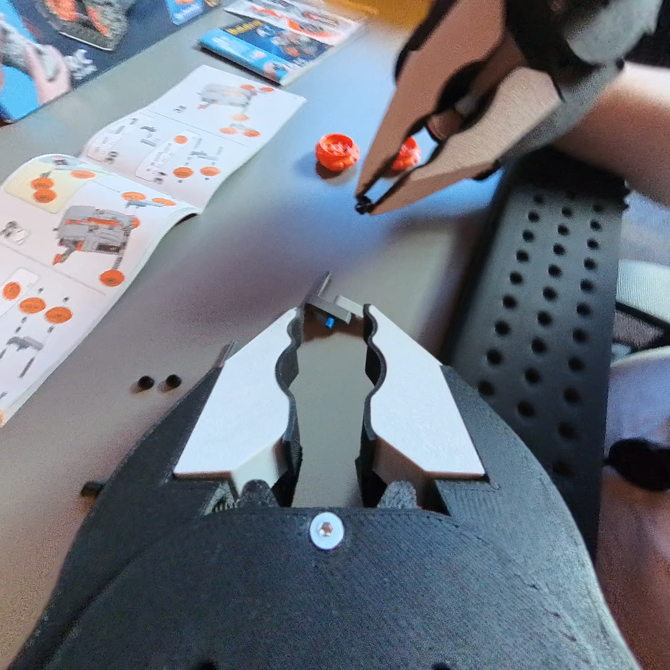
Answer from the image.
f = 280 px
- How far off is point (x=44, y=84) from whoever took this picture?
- 10 inches
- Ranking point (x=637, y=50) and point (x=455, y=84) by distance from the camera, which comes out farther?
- point (x=637, y=50)
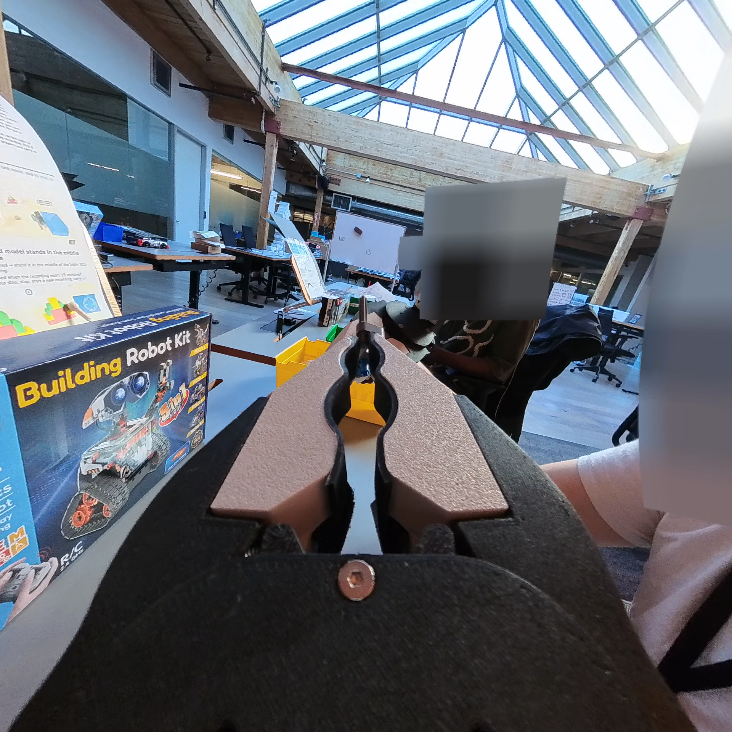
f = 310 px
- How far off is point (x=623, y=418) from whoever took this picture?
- 132 inches
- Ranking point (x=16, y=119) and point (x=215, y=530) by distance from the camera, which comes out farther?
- point (x=16, y=119)
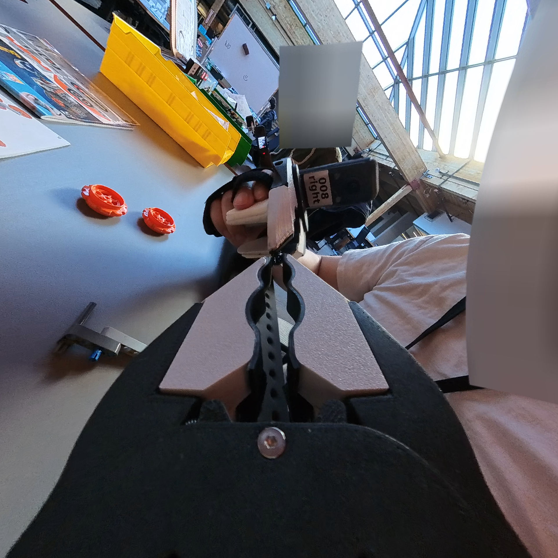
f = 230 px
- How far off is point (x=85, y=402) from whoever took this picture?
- 5 inches
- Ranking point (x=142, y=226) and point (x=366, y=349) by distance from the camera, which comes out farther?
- point (x=142, y=226)
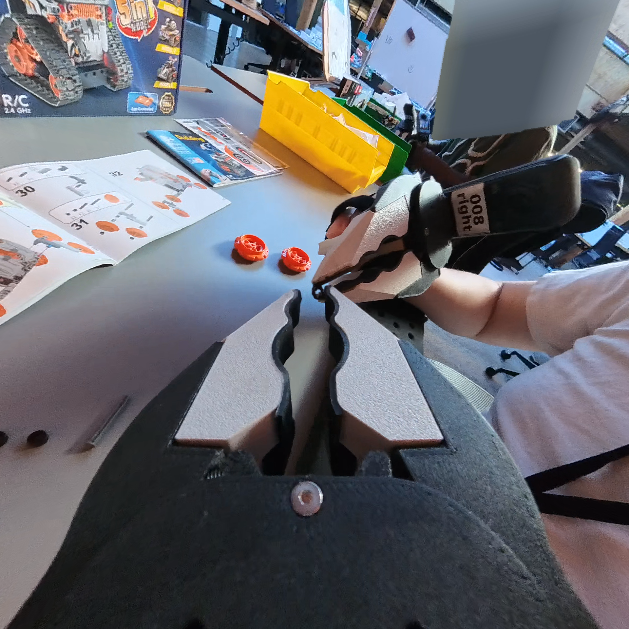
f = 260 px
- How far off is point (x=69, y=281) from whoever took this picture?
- 8 inches
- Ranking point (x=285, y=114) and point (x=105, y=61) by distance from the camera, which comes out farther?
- point (x=285, y=114)
